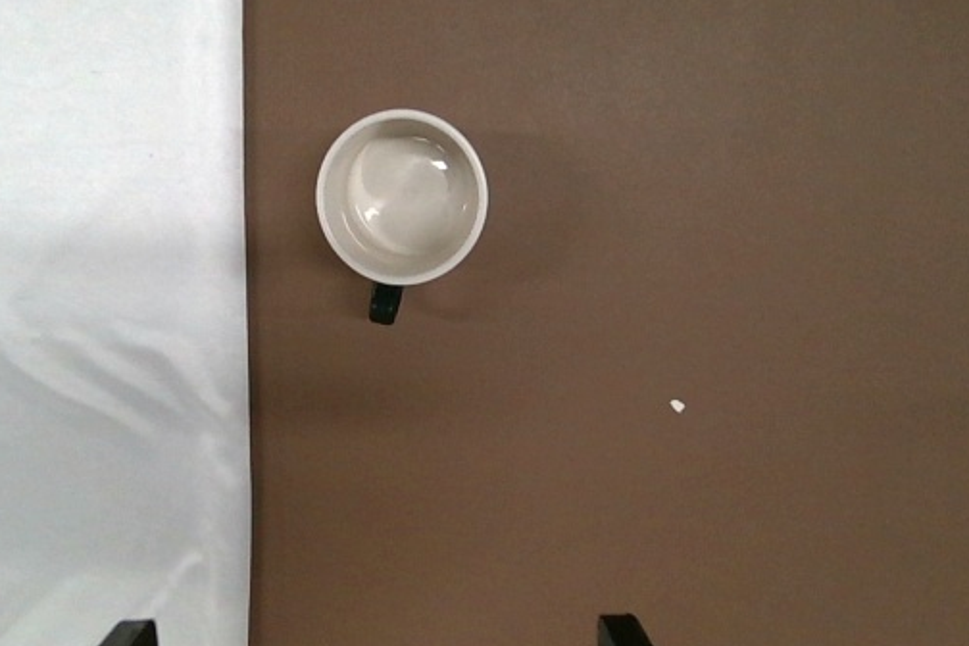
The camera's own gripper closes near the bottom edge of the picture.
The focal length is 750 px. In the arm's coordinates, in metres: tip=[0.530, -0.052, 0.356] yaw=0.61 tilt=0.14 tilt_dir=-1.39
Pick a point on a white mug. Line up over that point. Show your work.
White mug: at (400, 197)
Going straight down, the gripper lands at: (438, 315)
Error right in the image ≈ -0.023 m
Error up in the image ≈ 0.080 m
Image right, in the arm's axes = (cos(yaw), sin(yaw)) = (cos(0.61), sin(0.61)) = (0.820, 0.573)
Image up, in the arm's axes = (-sin(yaw), cos(yaw)) = (-0.573, 0.820)
Move = error right × image right + error up × image up = -0.023 × (0.820, 0.573) + 0.080 × (-0.573, 0.820) = (-0.065, 0.052) m
Target = tip + move = (0.530, -0.052) + (-0.065, 0.052) = (0.465, 0.000) m
Length of the move = √((-0.065)² + 0.052²) = 0.083 m
Lined up already (within 0.02 m)? 0.083 ≥ 0.02, so no
